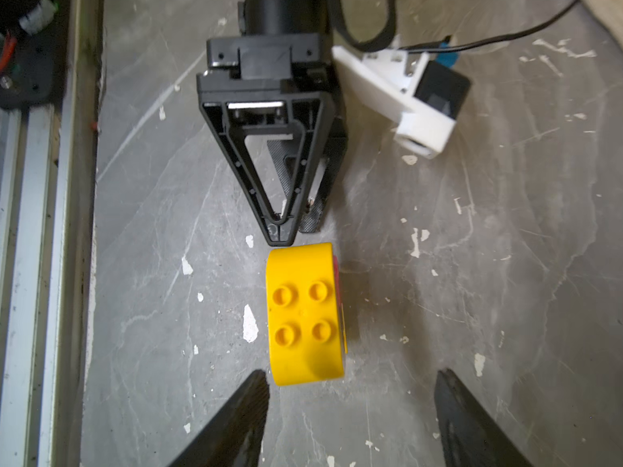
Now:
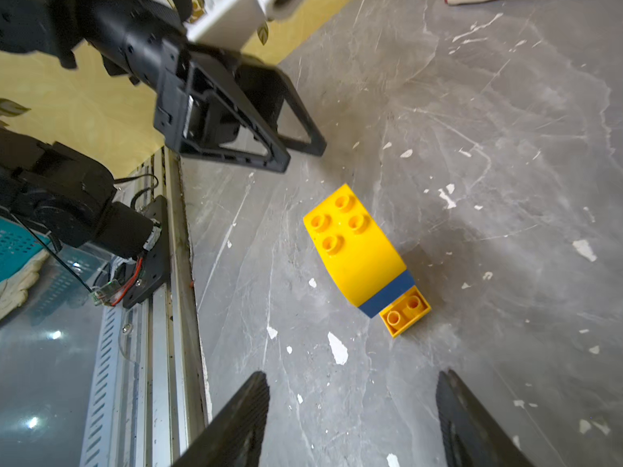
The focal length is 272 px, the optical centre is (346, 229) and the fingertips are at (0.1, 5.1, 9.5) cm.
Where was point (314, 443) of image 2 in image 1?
[196, 393]
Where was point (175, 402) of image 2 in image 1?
[47, 277]
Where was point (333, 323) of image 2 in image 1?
[255, 298]
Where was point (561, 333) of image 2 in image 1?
[424, 413]
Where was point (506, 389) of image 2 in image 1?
[366, 430]
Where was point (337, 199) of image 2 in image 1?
[315, 283]
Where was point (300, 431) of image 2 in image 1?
[187, 378]
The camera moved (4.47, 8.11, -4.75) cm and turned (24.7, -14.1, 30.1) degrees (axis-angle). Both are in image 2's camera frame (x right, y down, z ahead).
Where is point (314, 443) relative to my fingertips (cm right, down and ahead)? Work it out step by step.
Match in image 1: (196, 393)
Lens distortion: small
Corrected for the turn = (196, 393) rotated by (-24.7, 14.1, -30.1) degrees = (399, 673)
Parallax in y = 673 - 443 = 230 px
Pixels from centre = 673 - 229 = 444 px
Depth = (focal length × move down - pixels from centre × move ahead) / parallax = (272 × 8.11 - 444 × (-4.75)) / 230 = (2205.92 - (-2109)) / 230 = 4314.92 / 230 = 18.8 cm
Right of the camera ≈ -2.2 cm
Down from the camera ≈ 13.8 cm
Offset = (right, down, depth) - fingertips = (-2.2, 13.8, 18.8) - (0.1, 5.1, 9.5) = (-2.3, 8.7, 9.3) cm
Is that point where the fingertips would close? no
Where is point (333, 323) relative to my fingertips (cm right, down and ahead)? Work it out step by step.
Match in image 1: (255, 298)
Lens distortion: small
Corrected for the turn = (255, 298) rotated by (-24.7, 14.1, -30.1) degrees = (401, 468)
Parallax in y = 468 - 323 = 145 px
Pixels from centre = 468 - 229 = 239 px
Depth = (focal length × move down - pixels from centre × move ahead) / parallax = (272 × 8.11 - 239 × (-4.75)) / 145 = (2205.92 - (-1135.25)) / 145 = 3341.17 / 145 = 23.0 cm
Right of the camera ≈ -1.0 cm
Down from the camera ≈ 7.4 cm
Offset = (right, down, depth) - fingertips = (-1.0, 7.4, 23.0) - (0.1, 5.1, 9.5) = (-1.1, 2.3, 13.5) cm
Is that point where the fingertips would close? no
